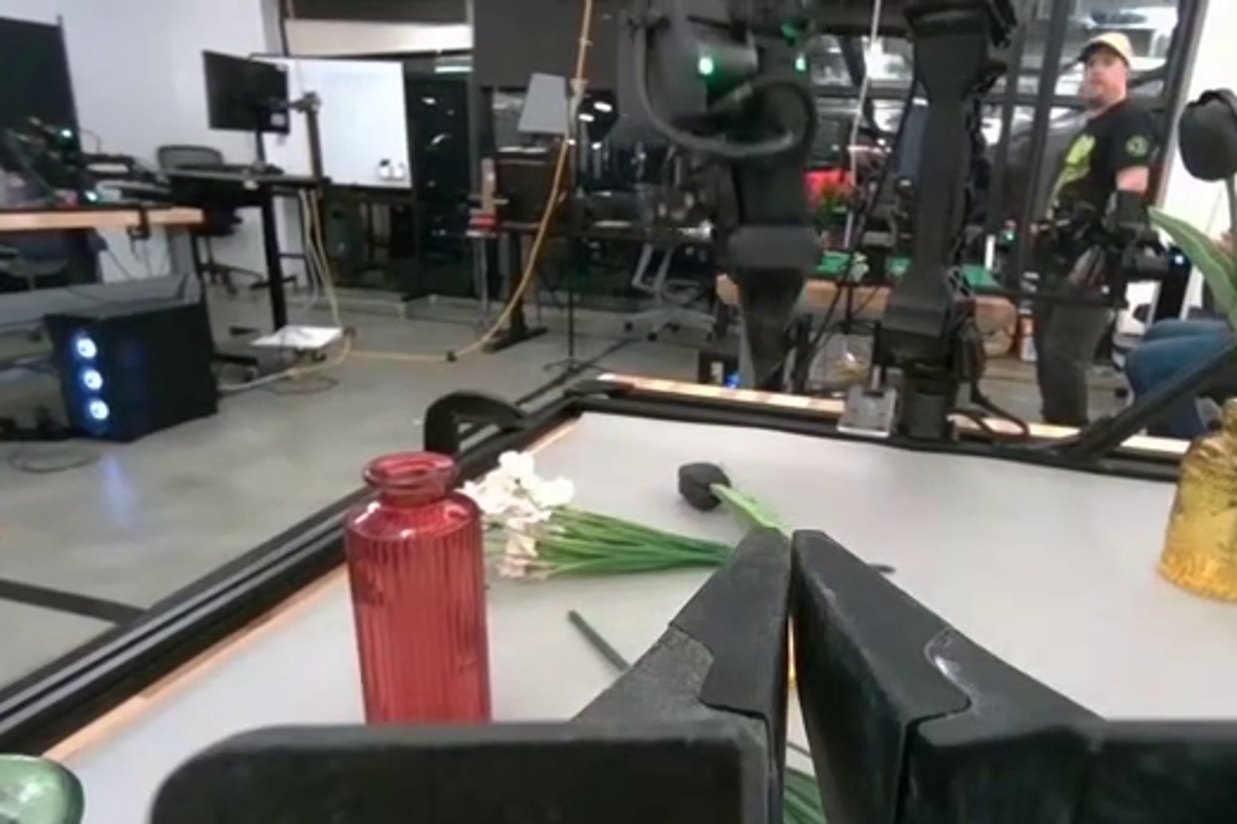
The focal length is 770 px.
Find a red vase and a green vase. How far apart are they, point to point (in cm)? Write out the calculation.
Red vase: pixel (414, 533), depth ~ 28.7 cm
Green vase: pixel (13, 794), depth ~ 13.9 cm
Difference in the image plane ~ 3.3 cm
Depth difference = 28.7 - 13.9 = 14.8 cm
Total distance = sqrt(difference in the image plane**2 + depth difference**2) = sqrt(3.3**2 + 14.8**2) = 15.2 cm
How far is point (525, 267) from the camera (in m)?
4.60
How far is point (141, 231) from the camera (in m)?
3.09
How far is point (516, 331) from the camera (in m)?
4.88
